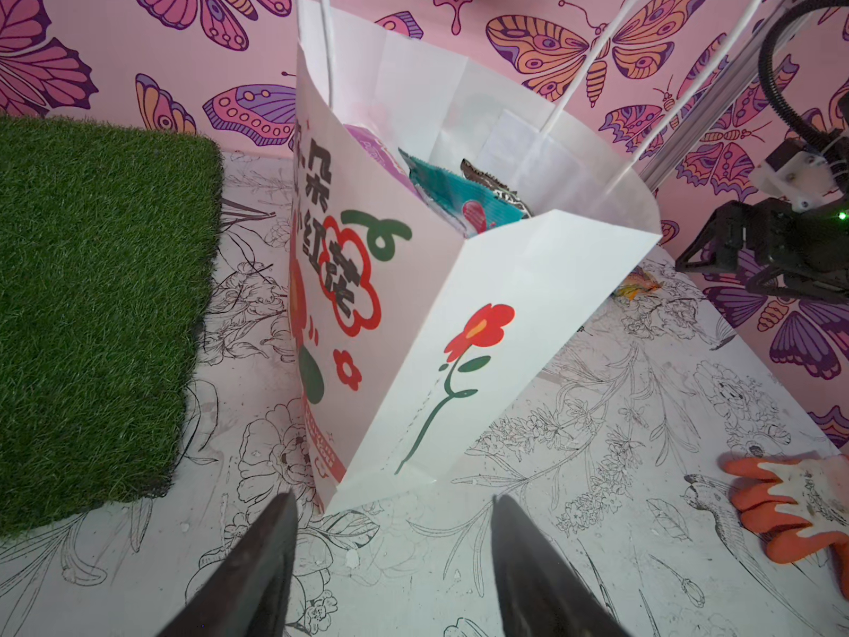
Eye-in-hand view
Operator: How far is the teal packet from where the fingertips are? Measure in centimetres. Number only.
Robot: 18.7
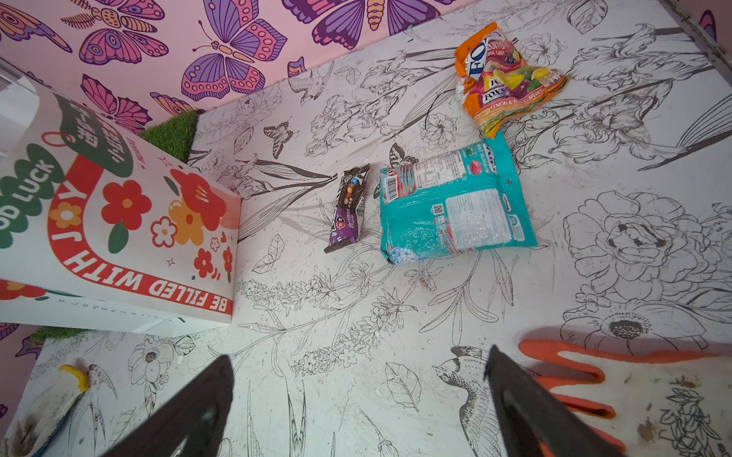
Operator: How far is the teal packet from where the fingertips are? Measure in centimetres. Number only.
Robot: 24.3
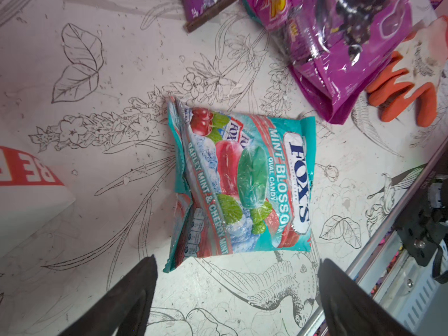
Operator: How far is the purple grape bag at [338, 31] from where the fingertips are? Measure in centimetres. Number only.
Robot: 21.7
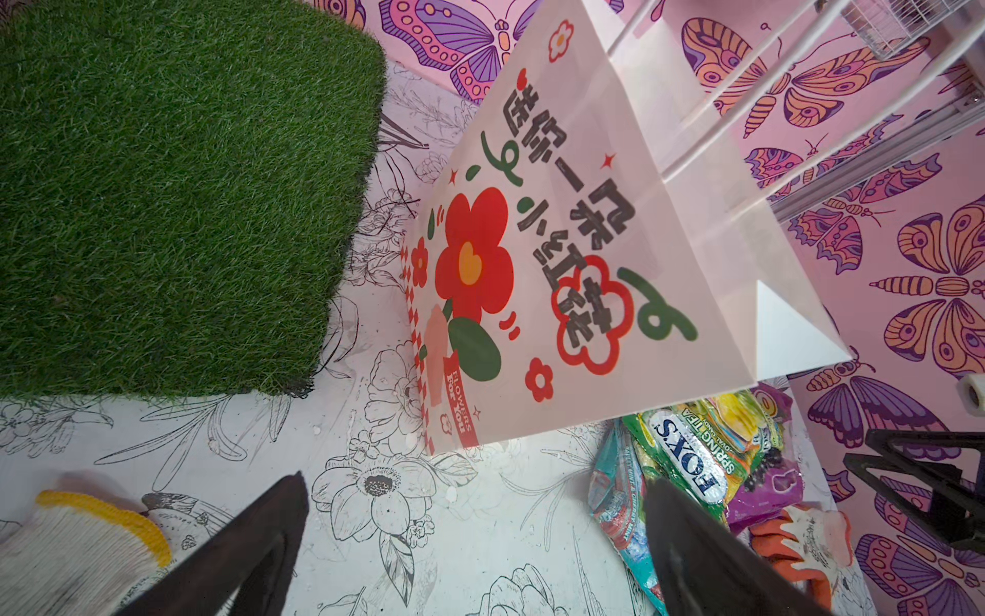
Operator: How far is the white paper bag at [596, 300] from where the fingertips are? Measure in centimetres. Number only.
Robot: 9.8
